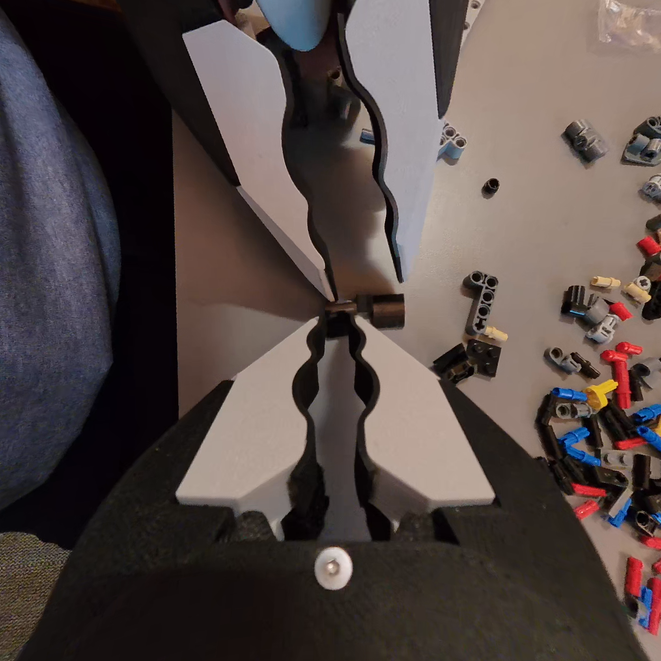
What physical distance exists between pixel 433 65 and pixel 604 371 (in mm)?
163

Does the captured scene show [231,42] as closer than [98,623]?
No

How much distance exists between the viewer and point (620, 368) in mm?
157

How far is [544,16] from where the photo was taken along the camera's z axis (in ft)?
0.66

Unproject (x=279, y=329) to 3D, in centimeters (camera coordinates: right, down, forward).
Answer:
(-2.5, 0.1, 16.1)

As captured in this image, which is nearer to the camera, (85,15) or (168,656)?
(168,656)

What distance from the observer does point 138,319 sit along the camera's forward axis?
238 mm

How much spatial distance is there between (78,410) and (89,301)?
0.186 ft

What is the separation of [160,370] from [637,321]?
0.991 feet

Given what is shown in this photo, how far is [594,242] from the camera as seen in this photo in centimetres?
17.5

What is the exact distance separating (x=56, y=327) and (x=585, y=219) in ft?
0.92

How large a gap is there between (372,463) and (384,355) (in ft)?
0.14

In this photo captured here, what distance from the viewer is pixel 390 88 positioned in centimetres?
10.5

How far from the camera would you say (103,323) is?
176 millimetres

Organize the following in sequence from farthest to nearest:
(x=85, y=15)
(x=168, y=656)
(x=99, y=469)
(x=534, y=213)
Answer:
(x=85, y=15) → (x=99, y=469) → (x=534, y=213) → (x=168, y=656)

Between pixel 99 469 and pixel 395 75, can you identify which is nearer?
pixel 395 75

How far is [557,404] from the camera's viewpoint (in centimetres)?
15.3

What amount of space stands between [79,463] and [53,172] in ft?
0.63

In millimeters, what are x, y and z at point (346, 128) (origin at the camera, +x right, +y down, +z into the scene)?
(9, -111, 184)

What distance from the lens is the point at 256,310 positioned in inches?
6.39

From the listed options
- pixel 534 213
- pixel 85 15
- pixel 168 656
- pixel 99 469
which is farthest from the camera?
pixel 85 15

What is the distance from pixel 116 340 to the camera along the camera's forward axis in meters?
0.23

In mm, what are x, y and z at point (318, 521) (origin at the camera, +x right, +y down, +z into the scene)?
(-6, 90, 143)
